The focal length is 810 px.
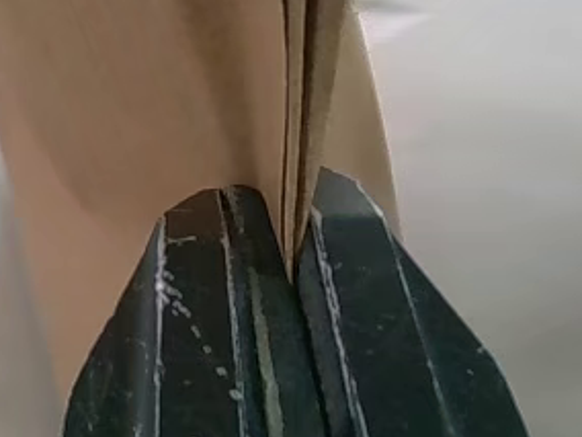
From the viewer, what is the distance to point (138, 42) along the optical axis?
0.092 m

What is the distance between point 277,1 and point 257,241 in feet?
0.072

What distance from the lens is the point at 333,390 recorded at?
0.063 meters

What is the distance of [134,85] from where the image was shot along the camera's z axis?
98 millimetres

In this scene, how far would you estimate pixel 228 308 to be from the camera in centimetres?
6.8

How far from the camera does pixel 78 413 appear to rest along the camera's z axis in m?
0.063

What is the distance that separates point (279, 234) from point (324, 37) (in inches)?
0.73

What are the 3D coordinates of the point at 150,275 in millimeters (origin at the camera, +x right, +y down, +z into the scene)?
(-12, 5, 70)

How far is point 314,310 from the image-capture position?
0.068 meters

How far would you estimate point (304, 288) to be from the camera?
2.78 inches

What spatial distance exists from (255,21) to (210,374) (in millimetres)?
33

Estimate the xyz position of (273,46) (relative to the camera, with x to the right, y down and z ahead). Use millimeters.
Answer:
(-2, -16, 75)

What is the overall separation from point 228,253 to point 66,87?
5.0 centimetres

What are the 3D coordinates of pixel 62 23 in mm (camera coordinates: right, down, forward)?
(-29, -25, 99)

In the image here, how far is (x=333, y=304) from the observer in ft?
0.224

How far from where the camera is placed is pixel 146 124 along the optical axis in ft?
0.333
